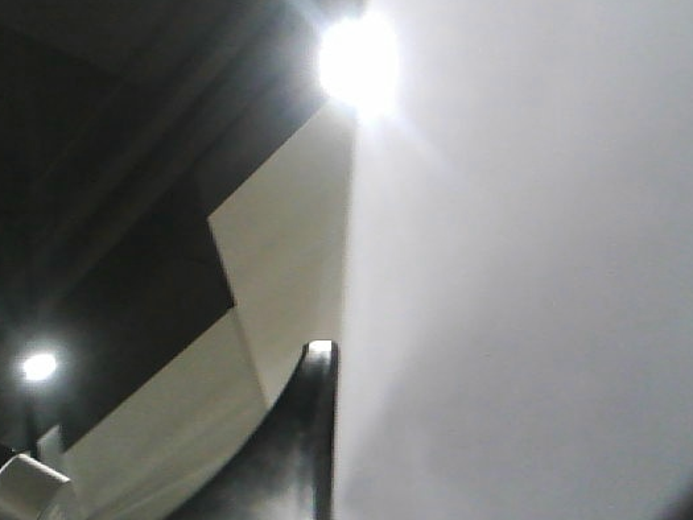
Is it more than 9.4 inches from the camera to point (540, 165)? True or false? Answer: False
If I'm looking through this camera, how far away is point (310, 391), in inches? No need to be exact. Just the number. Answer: 4
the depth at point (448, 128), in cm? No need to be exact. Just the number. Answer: 11
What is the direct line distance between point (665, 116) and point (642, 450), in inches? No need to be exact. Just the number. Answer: 2
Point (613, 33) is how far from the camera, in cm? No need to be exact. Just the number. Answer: 10
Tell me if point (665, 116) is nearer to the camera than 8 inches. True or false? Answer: True
